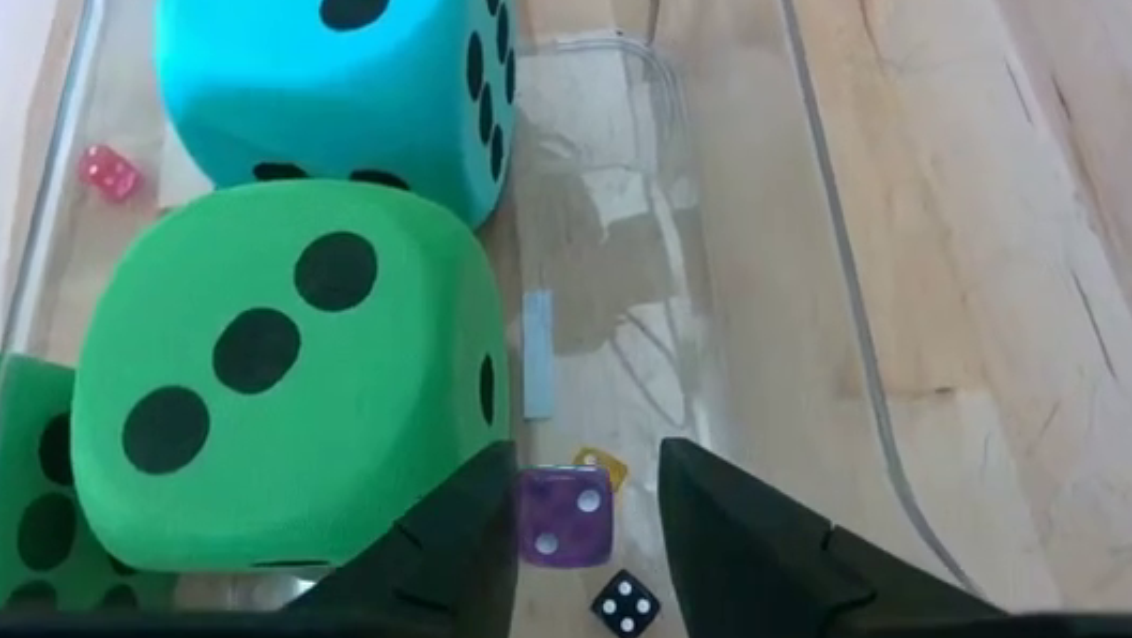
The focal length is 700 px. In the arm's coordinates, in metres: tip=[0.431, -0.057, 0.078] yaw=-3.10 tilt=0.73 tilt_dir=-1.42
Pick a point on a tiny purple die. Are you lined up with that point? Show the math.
Tiny purple die: at (563, 506)
Going straight down, the gripper lands at: (594, 462)
Error right in the picture ≈ -0.003 m
Error up in the picture ≈ -0.008 m
Picture right, in the arm's axes = (cos(yaw), sin(yaw)) = (cos(-3.10), sin(-3.10)) = (-0.999, -0.042)
Picture up, in the arm's axes = (-sin(yaw), cos(yaw)) = (0.042, -0.999)
Move = error right · picture right + error up · picture up = -0.003 · (-0.999, -0.042) + (-0.008) · (0.042, -0.999) = (0.003, 0.008) m
Goal = tip + move = (0.431, -0.057) + (0.003, 0.008) = (0.434, -0.049) m
Distance to move = √(0.003² + 0.008²) = 0.009 m
Lined up (within 0.02 m)? 0.009 < 0.02, so yes
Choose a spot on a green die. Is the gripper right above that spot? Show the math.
Green die: at (289, 401)
Going straight down, the gripper lands at: (594, 462)
Error right in the picture ≈ -0.054 m
Error up in the picture ≈ 0.014 m
Picture right, in the arm's axes = (cos(yaw), sin(yaw)) = (cos(-3.10), sin(-3.10)) = (-0.999, -0.042)
Picture up, in the arm's axes = (-sin(yaw), cos(yaw)) = (0.042, -0.999)
Move = error right · picture right + error up · picture up = -0.054 · (-0.999, -0.042) + 0.014 · (0.042, -0.999) = (0.055, -0.012) m
Goal = tip + move = (0.431, -0.057) + (0.055, -0.012) = (0.486, -0.069) m
Distance to move = √(0.055² + (-0.012)²) = 0.056 m
Lined up (within 0.02 m)? 0.056 ≥ 0.02, so no
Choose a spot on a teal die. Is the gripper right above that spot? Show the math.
Teal die: at (337, 50)
Going straight down, the gripper lands at: (594, 462)
Error right in the picture ≈ -0.054 m
Error up in the picture ≈ 0.096 m
Picture right, in the arm's axes = (cos(yaw), sin(yaw)) = (cos(-3.10), sin(-3.10)) = (-0.999, -0.042)
Picture up, in the arm's axes = (-sin(yaw), cos(yaw)) = (0.042, -0.999)
Move = error right · picture right + error up · picture up = -0.054 · (-0.999, -0.042) + 0.096 · (0.042, -0.999) = (0.058, -0.094) m
Goal = tip + move = (0.431, -0.057) + (0.058, -0.094) = (0.489, -0.151) m
Distance to move = √(0.058² + (-0.094)²) = 0.110 m
Lined up (within 0.02 m)? 0.110 ≥ 0.02, so no
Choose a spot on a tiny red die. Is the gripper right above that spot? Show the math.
Tiny red die: at (108, 172)
Going straight down, the gripper lands at: (594, 462)
Error right in the picture ≈ -0.172 m
Error up in the picture ≈ 0.127 m
Picture right, in the arm's axes = (cos(yaw), sin(yaw)) = (cos(-3.10), sin(-3.10)) = (-0.999, -0.042)
Picture up, in the arm's axes = (-sin(yaw), cos(yaw)) = (0.042, -0.999)
Move = error right · picture right + error up · picture up = -0.172 · (-0.999, -0.042) + 0.127 · (0.042, -0.999) = (0.177, -0.120) m
Goal = tip + move = (0.431, -0.057) + (0.177, -0.120) = (0.608, -0.177) m
Distance to move = √(0.177² + (-0.120)²) = 0.214 m
Lined up (within 0.02 m)? 0.214 ≥ 0.02, so no
